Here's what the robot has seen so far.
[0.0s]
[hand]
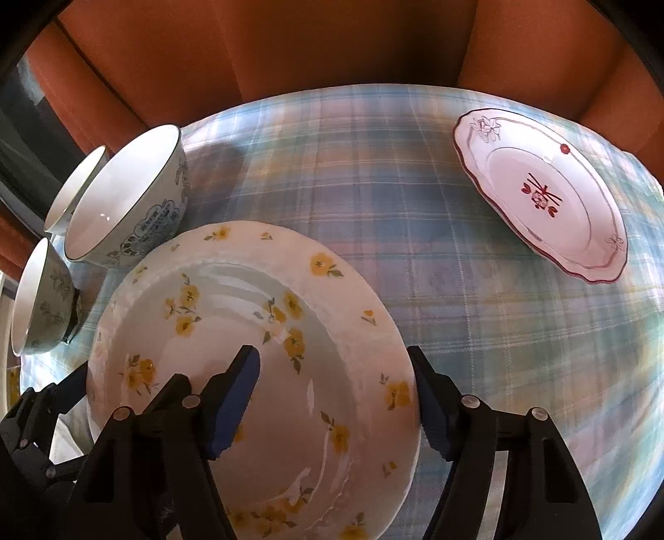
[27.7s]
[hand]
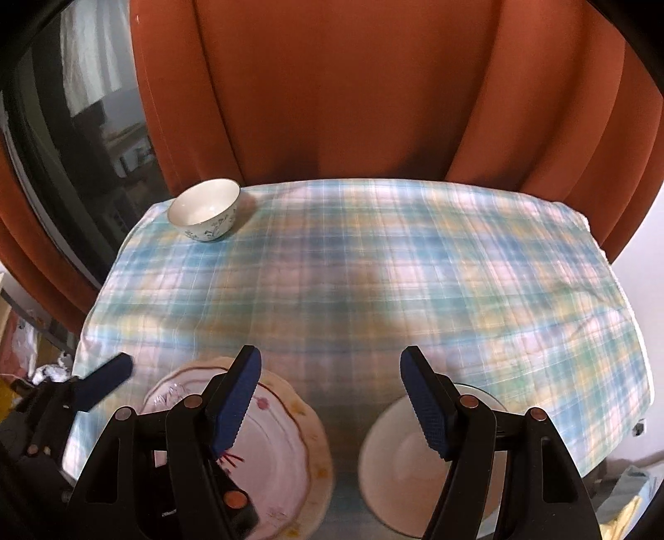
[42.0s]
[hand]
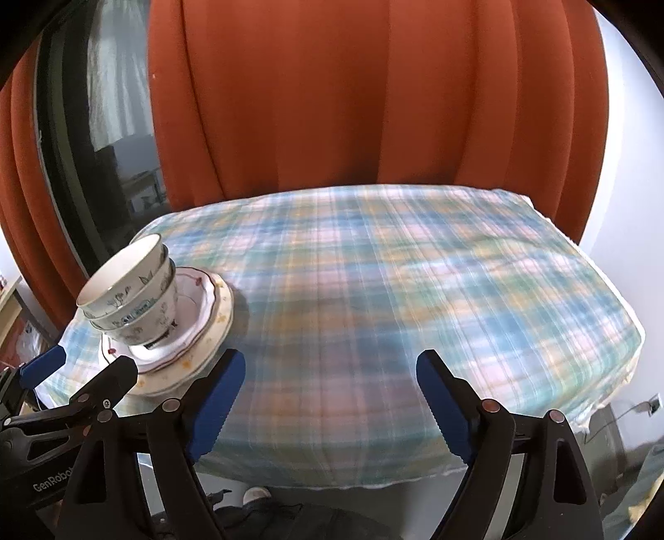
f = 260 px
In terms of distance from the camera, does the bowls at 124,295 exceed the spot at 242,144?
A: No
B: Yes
A

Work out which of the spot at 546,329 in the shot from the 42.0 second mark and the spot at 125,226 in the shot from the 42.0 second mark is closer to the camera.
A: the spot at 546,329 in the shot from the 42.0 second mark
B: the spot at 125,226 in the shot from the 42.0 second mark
A

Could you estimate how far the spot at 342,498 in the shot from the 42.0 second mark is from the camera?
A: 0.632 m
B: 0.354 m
A

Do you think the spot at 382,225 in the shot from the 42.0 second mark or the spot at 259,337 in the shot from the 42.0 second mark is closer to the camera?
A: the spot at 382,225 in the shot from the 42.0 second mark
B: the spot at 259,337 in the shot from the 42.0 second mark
B

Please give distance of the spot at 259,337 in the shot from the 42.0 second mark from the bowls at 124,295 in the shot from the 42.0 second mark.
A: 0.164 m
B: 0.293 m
A

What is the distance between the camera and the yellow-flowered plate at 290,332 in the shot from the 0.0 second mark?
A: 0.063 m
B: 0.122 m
B

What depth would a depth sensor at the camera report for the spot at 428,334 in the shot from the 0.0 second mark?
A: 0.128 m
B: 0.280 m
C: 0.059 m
A

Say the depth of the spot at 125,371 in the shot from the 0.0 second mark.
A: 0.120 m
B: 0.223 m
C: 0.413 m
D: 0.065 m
A

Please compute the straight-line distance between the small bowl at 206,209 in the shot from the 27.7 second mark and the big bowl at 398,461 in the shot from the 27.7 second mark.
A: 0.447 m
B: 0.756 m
A

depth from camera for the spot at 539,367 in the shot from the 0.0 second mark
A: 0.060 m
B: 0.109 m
B

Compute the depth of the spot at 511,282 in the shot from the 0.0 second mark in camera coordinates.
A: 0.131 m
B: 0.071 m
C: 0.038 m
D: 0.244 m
A

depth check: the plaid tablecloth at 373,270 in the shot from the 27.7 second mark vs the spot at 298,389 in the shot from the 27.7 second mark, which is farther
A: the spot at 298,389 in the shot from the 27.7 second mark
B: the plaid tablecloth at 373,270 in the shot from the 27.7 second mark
B

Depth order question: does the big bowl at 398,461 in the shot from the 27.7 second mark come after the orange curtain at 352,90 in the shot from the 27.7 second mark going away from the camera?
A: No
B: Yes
A

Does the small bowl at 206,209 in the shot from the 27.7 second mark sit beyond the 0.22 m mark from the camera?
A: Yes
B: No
A

